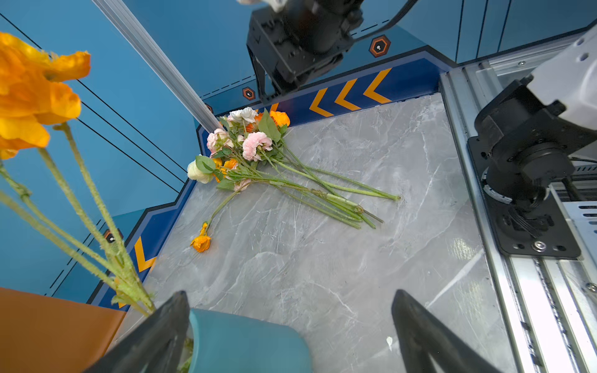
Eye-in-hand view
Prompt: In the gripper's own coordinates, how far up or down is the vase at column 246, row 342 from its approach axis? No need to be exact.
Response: Down: 13 centimeters.

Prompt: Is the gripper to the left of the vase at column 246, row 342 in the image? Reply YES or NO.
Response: NO.

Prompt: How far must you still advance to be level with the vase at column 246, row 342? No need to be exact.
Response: Approx. 5 centimeters.

